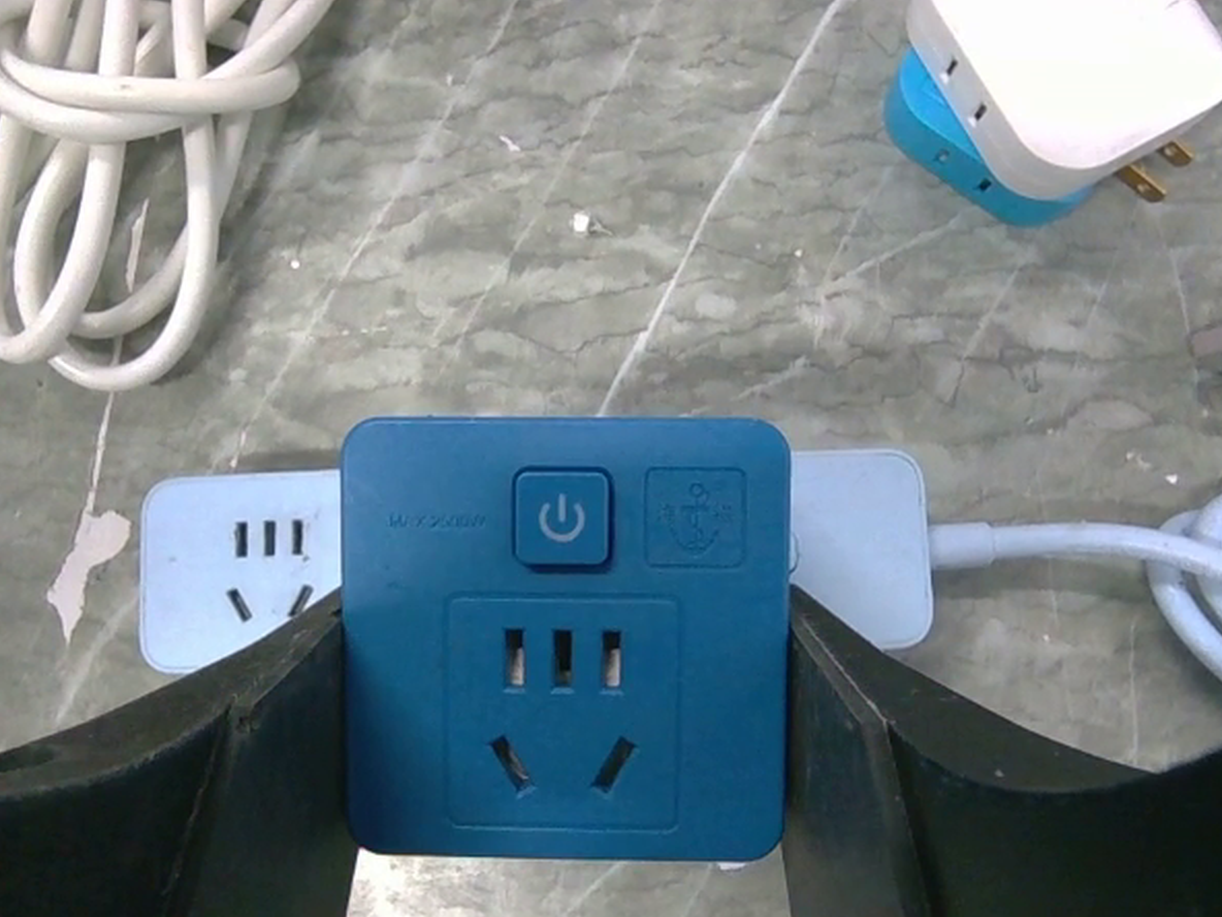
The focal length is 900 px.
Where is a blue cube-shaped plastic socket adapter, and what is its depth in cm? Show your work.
Location: (566, 544)
Edges: (345, 640), (787, 640)
Apparent span = 787 - 345 = 442 px
True span: about 5.7 cm
Depth = focal length * true span / apparent span = 900 * 5.7 / 442 = 11.6 cm
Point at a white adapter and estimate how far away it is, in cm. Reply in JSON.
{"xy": [1078, 79], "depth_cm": 19.8}
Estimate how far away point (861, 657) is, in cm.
10.7
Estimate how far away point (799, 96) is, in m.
0.23
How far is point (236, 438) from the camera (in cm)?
22.8
